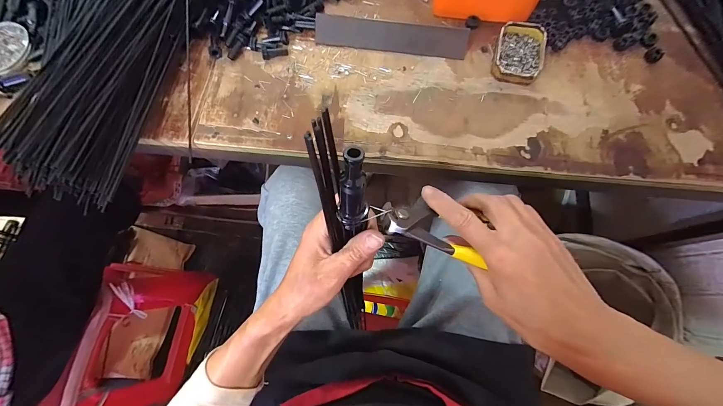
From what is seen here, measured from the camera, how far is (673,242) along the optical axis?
25.24 inches

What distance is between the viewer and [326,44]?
17.75 inches

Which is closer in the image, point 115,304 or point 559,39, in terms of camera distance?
point 559,39

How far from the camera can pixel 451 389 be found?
15.41 inches

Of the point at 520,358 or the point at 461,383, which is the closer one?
the point at 461,383

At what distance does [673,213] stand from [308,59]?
78.7 centimetres

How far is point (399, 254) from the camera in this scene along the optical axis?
1051 mm

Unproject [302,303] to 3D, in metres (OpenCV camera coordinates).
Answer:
(-0.051, 0.087, 0.264)

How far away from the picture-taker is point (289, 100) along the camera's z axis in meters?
0.43

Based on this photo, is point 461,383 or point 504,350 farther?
point 504,350

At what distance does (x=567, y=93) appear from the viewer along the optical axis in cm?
40.7

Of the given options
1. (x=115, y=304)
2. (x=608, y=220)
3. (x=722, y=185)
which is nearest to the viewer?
(x=722, y=185)

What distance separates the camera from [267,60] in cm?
44.7

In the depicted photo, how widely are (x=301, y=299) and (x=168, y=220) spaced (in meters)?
1.11

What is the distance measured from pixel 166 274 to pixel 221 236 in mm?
207

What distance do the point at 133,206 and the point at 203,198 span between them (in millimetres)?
203

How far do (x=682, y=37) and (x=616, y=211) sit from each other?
49.9 cm

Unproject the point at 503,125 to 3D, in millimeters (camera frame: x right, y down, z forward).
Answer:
(186, -102, 401)

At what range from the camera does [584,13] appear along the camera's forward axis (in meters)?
0.42

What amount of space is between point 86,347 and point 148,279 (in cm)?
40.7

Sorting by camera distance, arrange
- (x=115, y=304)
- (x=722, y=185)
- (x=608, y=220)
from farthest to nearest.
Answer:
1. (x=608, y=220)
2. (x=115, y=304)
3. (x=722, y=185)

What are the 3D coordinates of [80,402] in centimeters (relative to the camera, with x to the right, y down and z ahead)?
(-59.6, 42.4, 64.6)

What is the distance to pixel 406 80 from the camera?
0.43 meters
